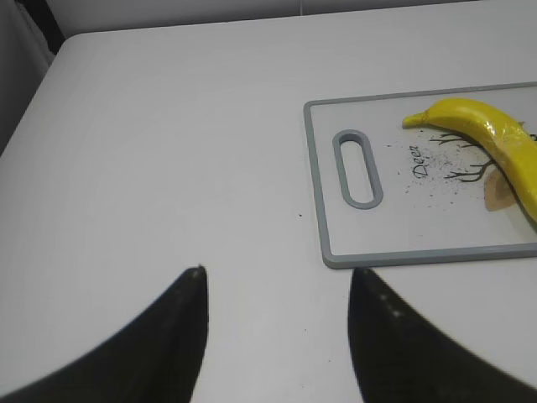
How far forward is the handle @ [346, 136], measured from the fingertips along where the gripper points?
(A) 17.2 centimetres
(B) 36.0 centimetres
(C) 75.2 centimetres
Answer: (B) 36.0 centimetres
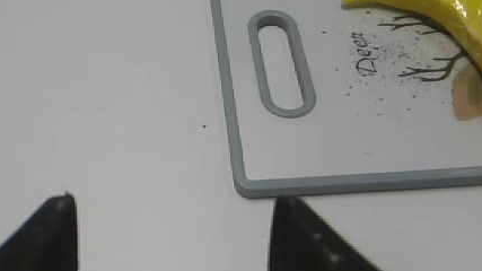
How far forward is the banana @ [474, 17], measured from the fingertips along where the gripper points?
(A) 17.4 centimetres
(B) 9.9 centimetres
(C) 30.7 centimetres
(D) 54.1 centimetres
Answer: (C) 30.7 centimetres
